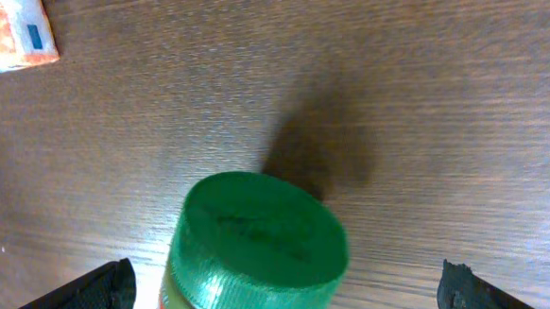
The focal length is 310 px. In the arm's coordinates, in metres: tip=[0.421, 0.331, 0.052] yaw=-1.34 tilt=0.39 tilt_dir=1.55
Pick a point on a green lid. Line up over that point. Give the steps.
Green lid: at (259, 254)
Spot straight below the gripper: (278, 282)
Offset right in the image ≈ -0.008 m
Offset up in the image ≈ 0.007 m
Image right, in the arm's axes = (cos(yaw), sin(yaw)) = (cos(-1.34), sin(-1.34)) = (0.229, -0.973)
Image up, in the arm's axes = (-sin(yaw), cos(yaw)) = (0.973, 0.229)
Move = offset right * image right + offset up * image up = -0.008 * (0.229, -0.973) + 0.007 * (0.973, 0.229) = (0.005, 0.009) m
New position = tip + move = (0.421, 0.331) + (0.005, 0.009) = (0.426, 0.340) m
Distance to move = sqrt(0.005^2 + 0.009^2) = 0.010 m
Lined up before the move (within 0.02 m)? 0.010 < 0.02, so yes
